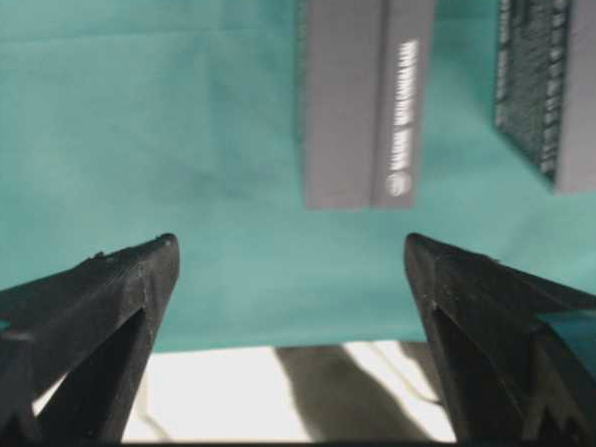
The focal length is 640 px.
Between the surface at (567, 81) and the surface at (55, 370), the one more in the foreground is the surface at (55, 370).
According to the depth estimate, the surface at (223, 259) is 42.9 cm from the camera.
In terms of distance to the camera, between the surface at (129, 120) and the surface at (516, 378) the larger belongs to the surface at (129, 120).
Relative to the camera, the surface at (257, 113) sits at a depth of 38.2 cm.
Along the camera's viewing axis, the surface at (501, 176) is 42.0 cm out.
